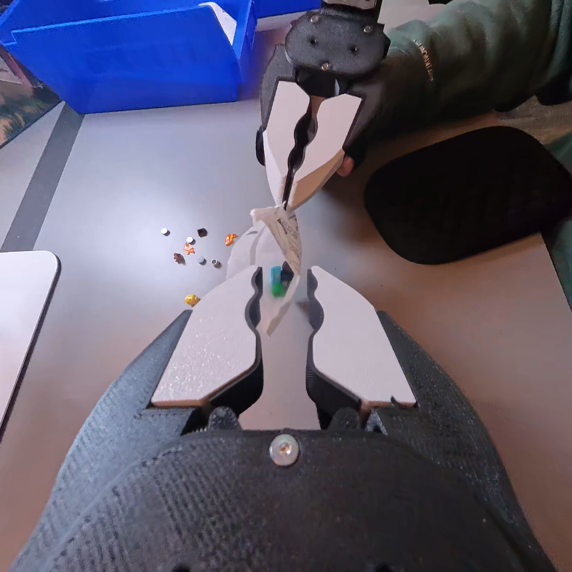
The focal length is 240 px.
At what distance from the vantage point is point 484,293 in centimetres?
21.7

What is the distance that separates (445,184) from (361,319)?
0.226 m

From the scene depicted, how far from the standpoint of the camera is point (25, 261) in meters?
0.288

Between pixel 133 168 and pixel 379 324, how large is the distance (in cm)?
37.9

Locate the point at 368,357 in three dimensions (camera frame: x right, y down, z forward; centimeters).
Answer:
(2.6, 2.3, 7.5)

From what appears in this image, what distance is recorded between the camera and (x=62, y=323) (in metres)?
0.258

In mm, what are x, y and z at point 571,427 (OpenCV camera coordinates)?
(211, 105, 178)

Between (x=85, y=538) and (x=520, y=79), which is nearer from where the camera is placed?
(x=85, y=538)

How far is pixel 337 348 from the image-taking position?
78mm

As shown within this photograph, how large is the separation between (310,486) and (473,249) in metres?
0.253

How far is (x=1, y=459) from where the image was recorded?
0.715 feet

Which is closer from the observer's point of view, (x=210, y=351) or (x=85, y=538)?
(x=85, y=538)

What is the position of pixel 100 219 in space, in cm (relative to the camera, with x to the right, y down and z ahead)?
(-23.3, -8.4, 30.2)

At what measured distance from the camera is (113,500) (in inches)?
1.68

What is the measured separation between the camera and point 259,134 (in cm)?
22.3

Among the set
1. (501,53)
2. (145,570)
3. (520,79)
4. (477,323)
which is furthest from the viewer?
(520,79)

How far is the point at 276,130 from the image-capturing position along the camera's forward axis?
6.76 inches

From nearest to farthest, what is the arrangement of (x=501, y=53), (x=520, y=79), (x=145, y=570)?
(x=145, y=570) < (x=501, y=53) < (x=520, y=79)

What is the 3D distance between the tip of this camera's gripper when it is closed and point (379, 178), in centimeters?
18.0

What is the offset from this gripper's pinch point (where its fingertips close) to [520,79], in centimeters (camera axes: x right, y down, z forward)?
(25.5, -21.5, 11.6)

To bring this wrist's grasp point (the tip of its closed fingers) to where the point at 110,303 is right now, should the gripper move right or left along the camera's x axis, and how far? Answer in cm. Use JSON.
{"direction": "left", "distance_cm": 19.0}

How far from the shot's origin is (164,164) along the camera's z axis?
322mm

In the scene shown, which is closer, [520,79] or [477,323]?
[477,323]

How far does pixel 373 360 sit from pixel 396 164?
9.90 inches

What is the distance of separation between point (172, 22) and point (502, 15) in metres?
0.332

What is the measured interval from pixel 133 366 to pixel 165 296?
201 millimetres

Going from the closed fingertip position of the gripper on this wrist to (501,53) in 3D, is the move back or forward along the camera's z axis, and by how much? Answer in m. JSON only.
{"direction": "forward", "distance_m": 0.094}
